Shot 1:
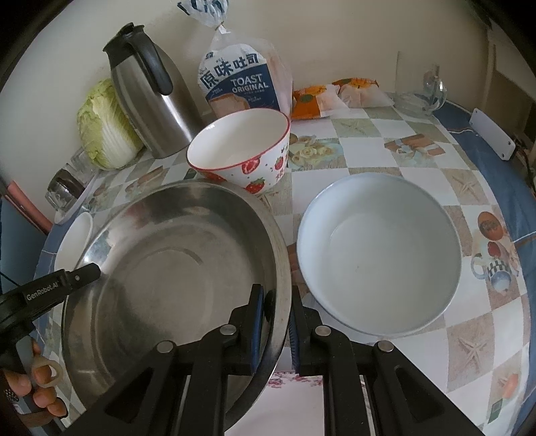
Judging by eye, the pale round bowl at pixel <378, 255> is 14.1 cm from the camera.
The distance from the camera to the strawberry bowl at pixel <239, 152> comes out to 24.8 cm.
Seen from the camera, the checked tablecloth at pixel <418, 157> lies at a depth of 20.6 cm.
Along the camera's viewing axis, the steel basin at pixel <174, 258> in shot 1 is 17.7 cm out.
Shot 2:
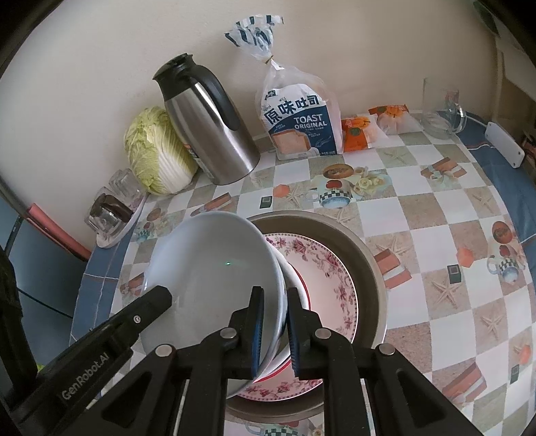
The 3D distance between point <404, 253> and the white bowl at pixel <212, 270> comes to 22.8 cm.
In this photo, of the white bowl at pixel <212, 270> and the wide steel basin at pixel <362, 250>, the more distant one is the wide steel basin.
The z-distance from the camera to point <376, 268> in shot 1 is 13.9 cm.
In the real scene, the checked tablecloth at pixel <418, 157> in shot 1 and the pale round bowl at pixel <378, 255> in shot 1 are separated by 17.6 cm, point to point.
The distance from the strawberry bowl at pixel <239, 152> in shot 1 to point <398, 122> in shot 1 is 26.3 cm.
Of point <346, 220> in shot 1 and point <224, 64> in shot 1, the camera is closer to point <346, 220> in shot 1.
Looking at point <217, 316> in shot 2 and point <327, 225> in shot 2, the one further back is point <327, 225> in shot 2.
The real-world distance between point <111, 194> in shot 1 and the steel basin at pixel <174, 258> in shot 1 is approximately 30.3 cm.
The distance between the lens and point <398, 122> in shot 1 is 25.3 cm.
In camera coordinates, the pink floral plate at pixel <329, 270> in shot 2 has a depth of 20.9 cm.
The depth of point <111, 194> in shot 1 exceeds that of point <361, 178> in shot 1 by 18.6 cm.
